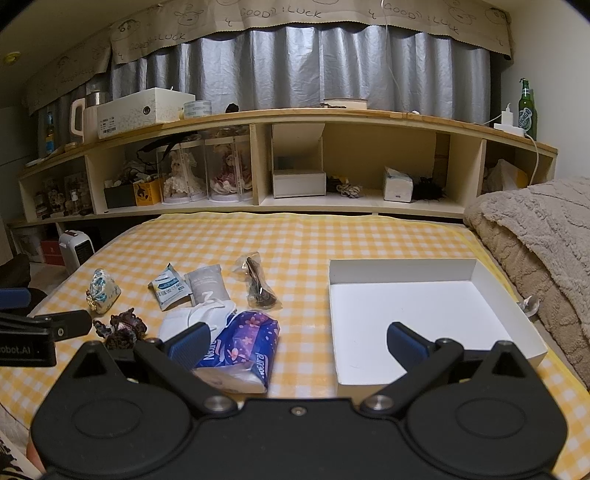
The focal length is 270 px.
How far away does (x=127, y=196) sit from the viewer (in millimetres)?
896

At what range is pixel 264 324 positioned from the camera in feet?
1.24

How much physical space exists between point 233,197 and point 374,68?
72.7 centimetres

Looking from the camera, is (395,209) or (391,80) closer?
(395,209)

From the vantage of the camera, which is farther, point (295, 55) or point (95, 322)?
point (295, 55)

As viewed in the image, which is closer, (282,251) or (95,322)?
(95,322)

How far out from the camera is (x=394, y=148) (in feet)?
3.03

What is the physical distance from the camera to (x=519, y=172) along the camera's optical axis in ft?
2.48

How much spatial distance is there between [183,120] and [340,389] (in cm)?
80.6

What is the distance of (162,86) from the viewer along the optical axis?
923 mm

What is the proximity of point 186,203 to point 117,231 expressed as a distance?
34.7cm

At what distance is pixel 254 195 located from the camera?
79.9cm

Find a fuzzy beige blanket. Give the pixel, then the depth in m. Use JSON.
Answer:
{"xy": [535, 251], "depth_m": 0.410}

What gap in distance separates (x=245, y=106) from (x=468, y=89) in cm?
92.6

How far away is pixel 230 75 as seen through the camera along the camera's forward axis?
907 millimetres

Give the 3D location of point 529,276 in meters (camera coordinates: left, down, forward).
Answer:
(-0.483, 0.042, 0.431)

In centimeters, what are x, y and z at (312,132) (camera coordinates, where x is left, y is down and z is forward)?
(-3.4, -39.5, 81.7)

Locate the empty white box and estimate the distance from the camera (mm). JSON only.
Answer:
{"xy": [424, 307], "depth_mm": 443}

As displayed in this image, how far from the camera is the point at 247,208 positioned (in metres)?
0.82
